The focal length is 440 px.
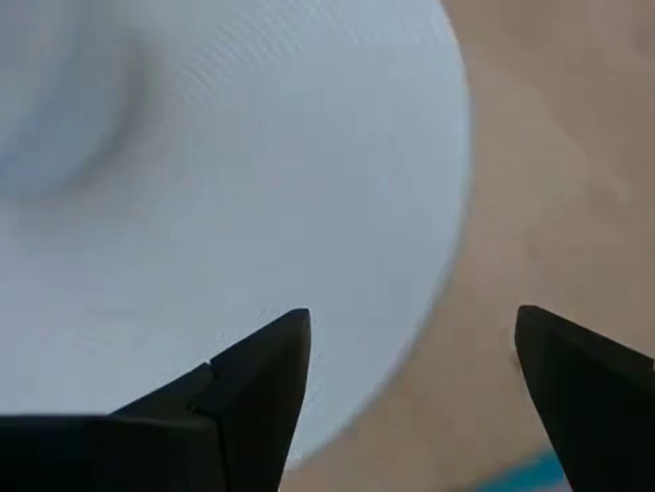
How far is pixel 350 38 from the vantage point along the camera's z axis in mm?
217

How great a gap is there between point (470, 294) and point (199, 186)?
14.8cm

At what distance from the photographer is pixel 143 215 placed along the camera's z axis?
24.9 cm

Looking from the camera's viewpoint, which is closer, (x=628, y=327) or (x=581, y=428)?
(x=581, y=428)

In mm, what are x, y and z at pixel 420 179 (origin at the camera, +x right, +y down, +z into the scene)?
(43, -30, 197)

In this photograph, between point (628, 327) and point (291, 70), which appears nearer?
point (628, 327)

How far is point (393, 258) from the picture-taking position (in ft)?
0.647

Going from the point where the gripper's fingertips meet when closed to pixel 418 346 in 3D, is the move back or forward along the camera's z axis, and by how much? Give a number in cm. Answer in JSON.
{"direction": "forward", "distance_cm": 8.2}

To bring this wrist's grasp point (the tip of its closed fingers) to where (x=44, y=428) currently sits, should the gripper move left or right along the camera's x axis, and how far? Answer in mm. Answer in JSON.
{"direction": "left", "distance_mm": 43}

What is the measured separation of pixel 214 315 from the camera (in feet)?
0.739

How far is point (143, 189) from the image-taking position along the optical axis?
25.1cm

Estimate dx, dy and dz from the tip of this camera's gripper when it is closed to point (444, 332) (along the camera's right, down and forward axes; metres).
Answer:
(0.030, 0.018, 0.079)

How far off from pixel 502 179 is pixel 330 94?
9.3 cm

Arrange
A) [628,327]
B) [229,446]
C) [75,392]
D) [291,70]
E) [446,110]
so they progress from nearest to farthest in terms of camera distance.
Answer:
[229,446] < [628,327] < [446,110] < [291,70] < [75,392]

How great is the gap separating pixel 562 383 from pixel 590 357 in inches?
0.45

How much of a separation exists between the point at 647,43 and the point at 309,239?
0.168 meters

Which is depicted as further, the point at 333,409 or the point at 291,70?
the point at 291,70

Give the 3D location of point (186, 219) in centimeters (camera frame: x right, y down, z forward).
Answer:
(-7.3, -1.4, 23.9)

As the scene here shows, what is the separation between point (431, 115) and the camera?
0.653ft

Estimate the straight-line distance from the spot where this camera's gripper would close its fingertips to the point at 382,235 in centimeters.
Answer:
9.6

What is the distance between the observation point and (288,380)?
0.087 m

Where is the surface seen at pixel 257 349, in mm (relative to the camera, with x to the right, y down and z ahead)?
(-12, 19, 81)

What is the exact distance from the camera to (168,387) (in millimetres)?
69

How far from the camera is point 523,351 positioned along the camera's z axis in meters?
0.098

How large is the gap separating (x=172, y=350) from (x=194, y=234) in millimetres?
60

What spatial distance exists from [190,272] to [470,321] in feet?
0.464

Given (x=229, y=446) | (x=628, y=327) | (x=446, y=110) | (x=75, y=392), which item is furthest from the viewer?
(x=75, y=392)
